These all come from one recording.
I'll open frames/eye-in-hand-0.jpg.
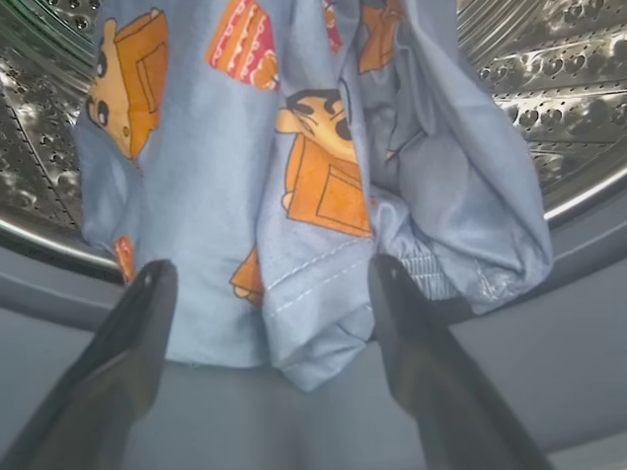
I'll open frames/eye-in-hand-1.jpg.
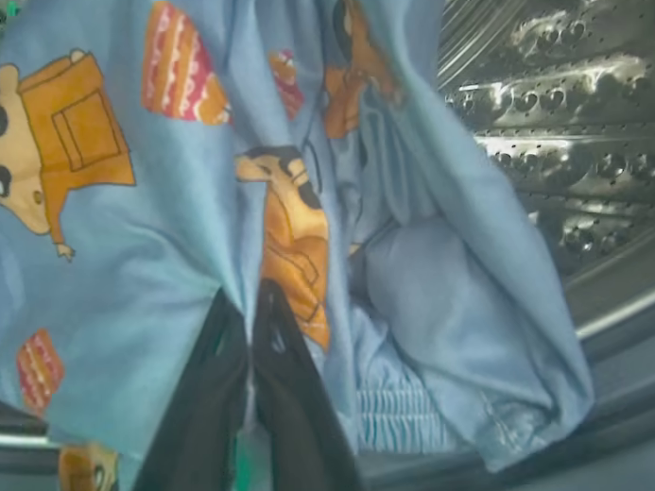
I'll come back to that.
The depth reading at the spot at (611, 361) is 14.8 centimeters.
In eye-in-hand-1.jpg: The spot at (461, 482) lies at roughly 14.3 centimeters from the camera.
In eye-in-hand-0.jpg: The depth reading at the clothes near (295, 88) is 13.8 centimeters.
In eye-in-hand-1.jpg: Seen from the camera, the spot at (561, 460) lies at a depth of 13.9 centimeters.
